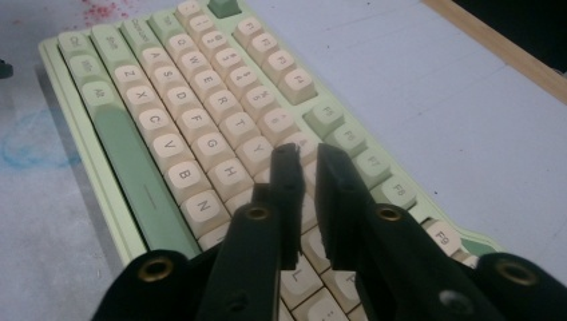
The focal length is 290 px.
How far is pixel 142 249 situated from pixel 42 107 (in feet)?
0.413

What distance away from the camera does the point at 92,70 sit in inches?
6.47

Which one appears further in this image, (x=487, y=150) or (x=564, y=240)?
(x=487, y=150)

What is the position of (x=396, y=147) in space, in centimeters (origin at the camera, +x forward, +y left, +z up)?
(21.0, -8.2, 0.9)

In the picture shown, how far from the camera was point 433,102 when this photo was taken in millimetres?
246

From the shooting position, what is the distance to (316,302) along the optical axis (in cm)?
11.6

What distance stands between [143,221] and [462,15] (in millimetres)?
442

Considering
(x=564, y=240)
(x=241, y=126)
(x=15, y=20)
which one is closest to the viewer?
(x=241, y=126)

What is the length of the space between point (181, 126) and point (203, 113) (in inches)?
0.55

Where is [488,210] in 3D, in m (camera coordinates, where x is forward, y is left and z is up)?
(0.194, -0.138, -0.034)

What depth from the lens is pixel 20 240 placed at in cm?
13.7

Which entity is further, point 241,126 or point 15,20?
point 15,20

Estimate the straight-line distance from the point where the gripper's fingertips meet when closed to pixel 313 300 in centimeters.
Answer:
5.0

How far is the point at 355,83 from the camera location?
241 millimetres

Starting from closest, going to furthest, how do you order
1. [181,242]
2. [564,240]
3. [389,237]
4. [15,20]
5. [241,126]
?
[389,237] < [181,242] < [241,126] < [564,240] < [15,20]

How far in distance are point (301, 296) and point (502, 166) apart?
7.64 inches

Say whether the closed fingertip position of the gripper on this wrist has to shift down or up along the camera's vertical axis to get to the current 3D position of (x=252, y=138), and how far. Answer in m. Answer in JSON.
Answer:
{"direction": "up", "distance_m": 0.018}

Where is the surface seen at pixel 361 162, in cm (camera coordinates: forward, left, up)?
(14.9, -4.0, -0.1)

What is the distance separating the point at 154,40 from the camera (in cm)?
18.4

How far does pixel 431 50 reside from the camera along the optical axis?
0.289m

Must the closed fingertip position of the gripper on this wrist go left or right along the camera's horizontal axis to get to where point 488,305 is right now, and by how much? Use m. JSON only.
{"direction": "right", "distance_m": 0.025}

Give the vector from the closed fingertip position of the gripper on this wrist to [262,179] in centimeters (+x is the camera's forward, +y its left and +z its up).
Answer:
(3.0, 1.9, -0.3)

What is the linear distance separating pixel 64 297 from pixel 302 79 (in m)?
0.161

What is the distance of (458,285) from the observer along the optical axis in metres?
0.051

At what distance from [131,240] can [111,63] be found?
0.352 ft

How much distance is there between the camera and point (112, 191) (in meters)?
0.136

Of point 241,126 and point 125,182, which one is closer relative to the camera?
point 125,182
